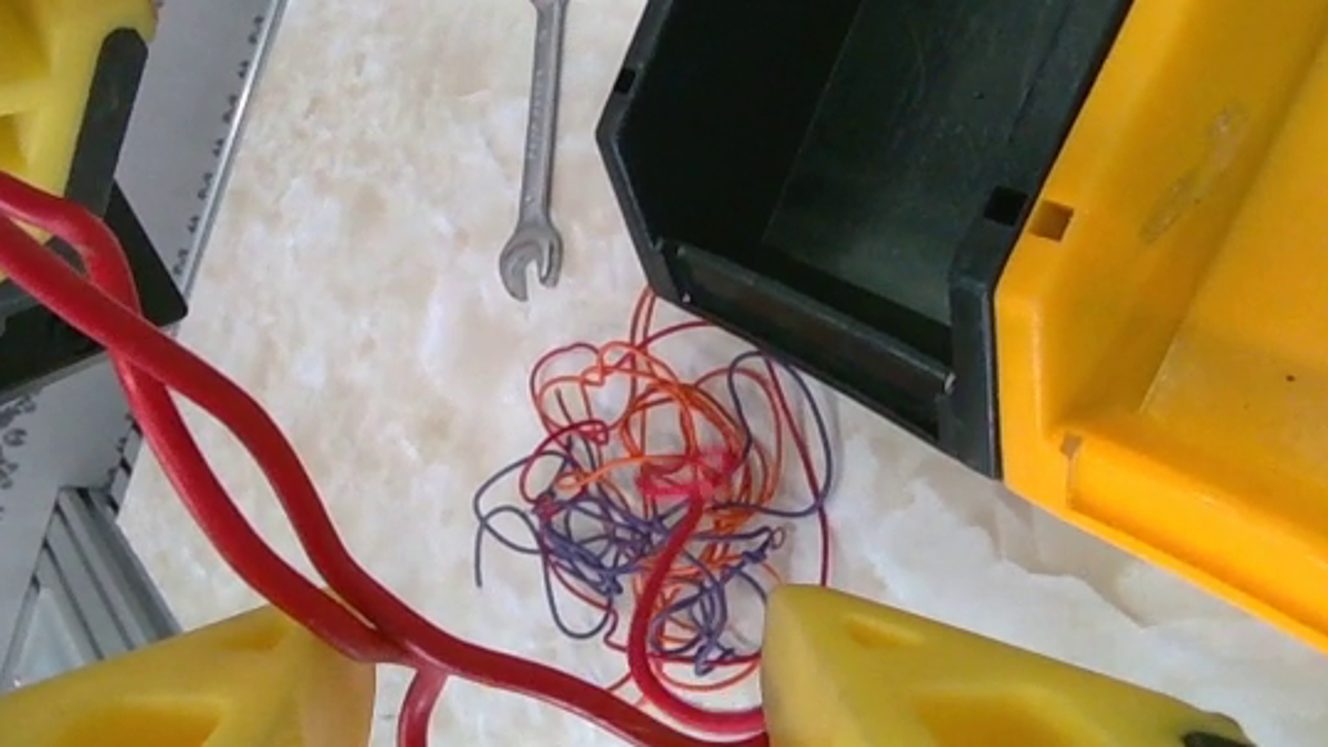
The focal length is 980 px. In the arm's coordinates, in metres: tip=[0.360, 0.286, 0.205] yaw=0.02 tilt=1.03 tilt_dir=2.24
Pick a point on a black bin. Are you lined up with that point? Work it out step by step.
Black bin: pixel (908, 38)
Where the gripper would land, going straight down: (570, 635)
Gap right in the picture ≈ -0.039 m (measured in the arm's xy plane; from this camera angle, the point appears right of the landing spot)
Gap up in the picture ≈ 0.159 m
Picture right, in the arm's axes = (cos(yaw), sin(yaw)) = (cos(0.02), sin(0.02)) = (1.000, 0.020)
Picture up, in the arm's axes = (-sin(yaw), cos(yaw)) = (-0.020, 1.000)
Move = gap right × picture right + gap up × picture up = -0.039 × (1.000, 0.020) + 0.159 × (-0.020, 1.000) = (-0.042, 0.158) m
Target = tip + move = (0.360, 0.286) + (-0.042, 0.158) = (0.318, 0.444) m
Length of the move = √((-0.042)² + 0.158²) = 0.163 m
Lined up (within 0.02 m)? 0.163 ≥ 0.02, so no
